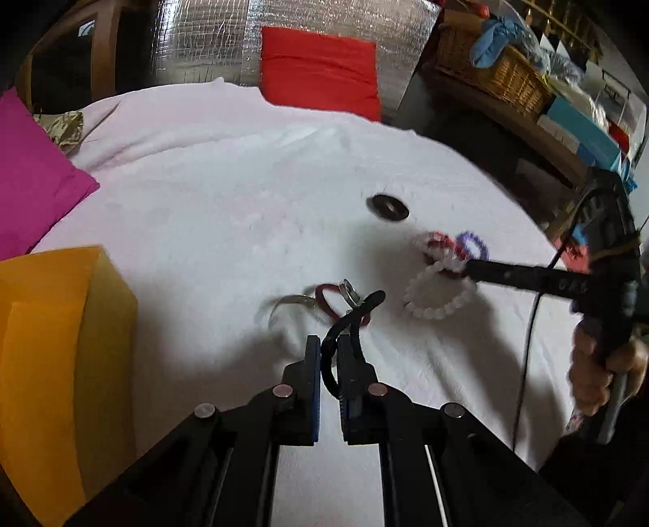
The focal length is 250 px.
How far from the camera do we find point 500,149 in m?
0.73

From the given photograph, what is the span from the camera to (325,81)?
1.889 ft

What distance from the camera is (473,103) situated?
0.59 metres

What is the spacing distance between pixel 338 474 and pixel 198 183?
1.041 ft

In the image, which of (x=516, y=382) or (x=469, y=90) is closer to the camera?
(x=516, y=382)

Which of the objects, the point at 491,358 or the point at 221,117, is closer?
the point at 491,358

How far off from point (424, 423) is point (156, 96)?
0.59m

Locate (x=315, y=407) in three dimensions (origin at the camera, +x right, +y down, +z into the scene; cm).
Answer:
(-0.3, 4.4, 7.7)

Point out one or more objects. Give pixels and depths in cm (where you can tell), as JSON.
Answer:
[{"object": "magenta cushion", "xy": [32, 178]}, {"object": "maroon bangle", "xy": [324, 302]}, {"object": "red cushion", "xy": [320, 68], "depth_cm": 56.4}, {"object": "white blanket", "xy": [227, 194], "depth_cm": 25.2}, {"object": "orange box", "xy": [53, 345]}, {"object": "black elastic band", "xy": [365, 305]}]

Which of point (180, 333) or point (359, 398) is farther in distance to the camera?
point (180, 333)

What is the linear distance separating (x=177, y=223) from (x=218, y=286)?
91mm

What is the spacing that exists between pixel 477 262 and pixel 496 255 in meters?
0.19

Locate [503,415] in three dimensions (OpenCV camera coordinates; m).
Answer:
(0.166, 0.126, 0.158)

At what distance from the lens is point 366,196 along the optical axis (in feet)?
0.99

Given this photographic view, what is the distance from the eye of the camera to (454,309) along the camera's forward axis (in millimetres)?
222

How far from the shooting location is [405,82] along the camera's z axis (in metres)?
0.76

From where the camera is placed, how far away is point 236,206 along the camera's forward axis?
0.24 m

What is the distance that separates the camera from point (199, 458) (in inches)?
1.82
